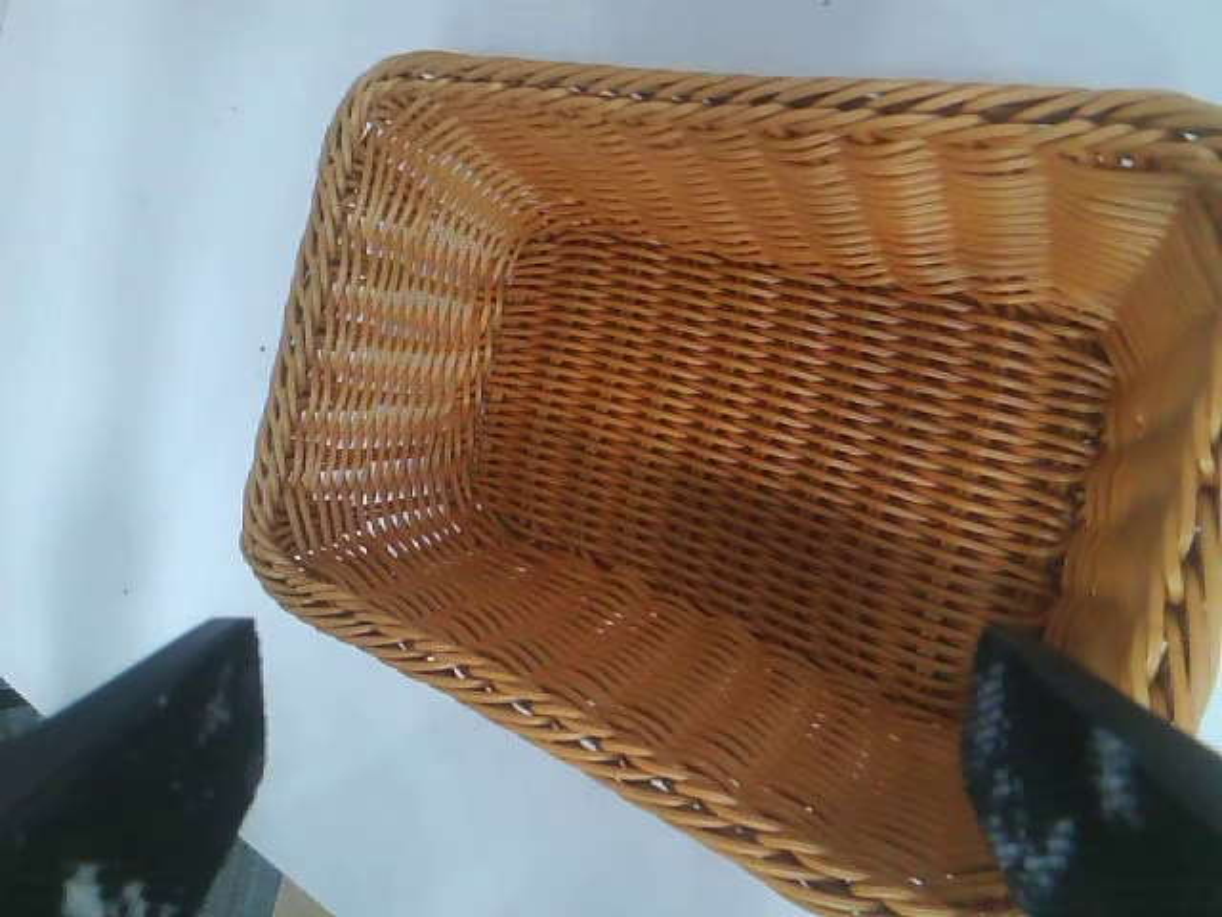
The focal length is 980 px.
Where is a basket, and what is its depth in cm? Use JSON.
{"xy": [697, 392], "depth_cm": 33.9}
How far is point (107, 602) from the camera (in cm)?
50.4
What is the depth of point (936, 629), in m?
0.291
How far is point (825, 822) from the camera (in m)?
0.238
